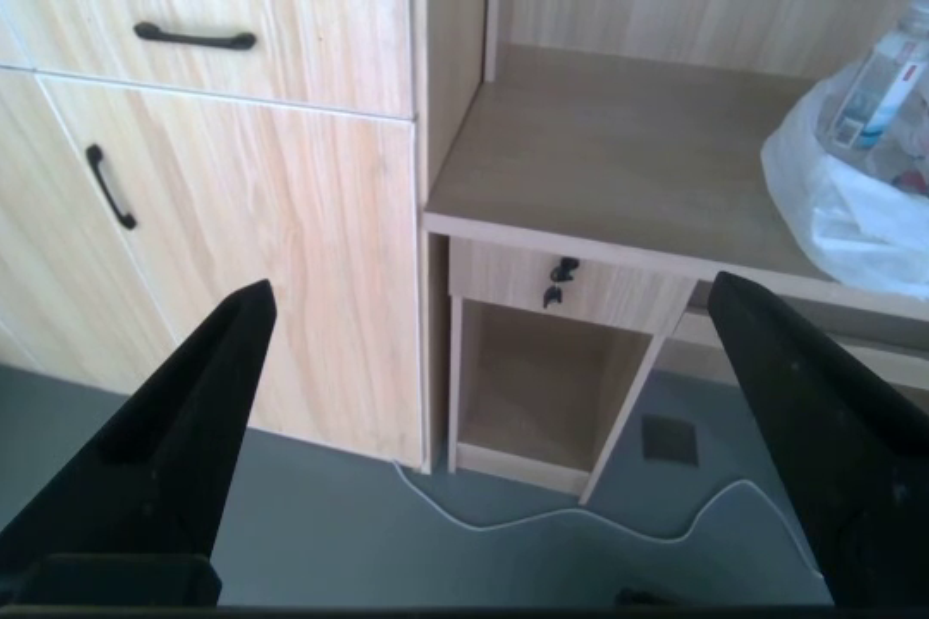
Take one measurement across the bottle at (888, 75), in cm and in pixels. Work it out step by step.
Real size ≈ 5.1 cm
Edge pixels: (866, 61), (911, 90)
Size in pixels = sqrt((911 - 866)^2 + (90 - 61)^2) = 54 px
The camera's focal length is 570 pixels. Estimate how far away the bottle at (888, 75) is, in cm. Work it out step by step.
Distance = focal length * real size / size in pixels = 570 * 5.1 / 54 = 53.8 cm
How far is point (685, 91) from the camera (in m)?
0.740
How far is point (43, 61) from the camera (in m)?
0.556
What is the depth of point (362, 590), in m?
0.907
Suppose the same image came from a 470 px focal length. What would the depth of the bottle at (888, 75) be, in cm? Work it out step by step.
Distance = focal length * real size / size in pixels = 470 * 5.1 / 54 = 44.4 cm
